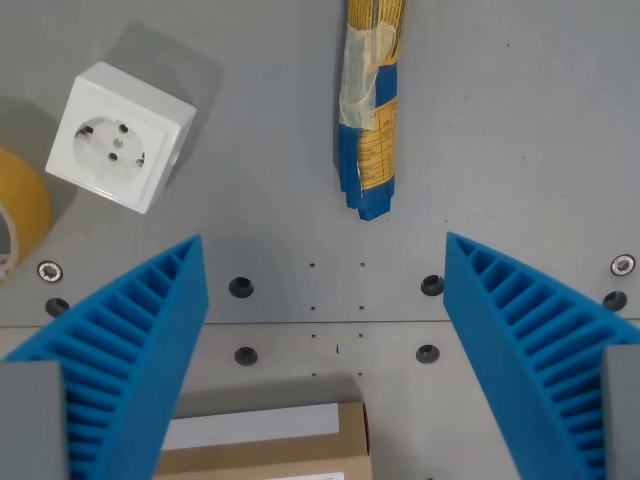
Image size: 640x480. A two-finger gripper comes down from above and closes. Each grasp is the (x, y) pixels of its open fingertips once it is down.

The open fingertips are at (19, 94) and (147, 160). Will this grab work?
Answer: No

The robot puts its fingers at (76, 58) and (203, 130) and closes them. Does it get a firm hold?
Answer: Yes

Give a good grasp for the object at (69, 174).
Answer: [[58, 105], [190, 166]]

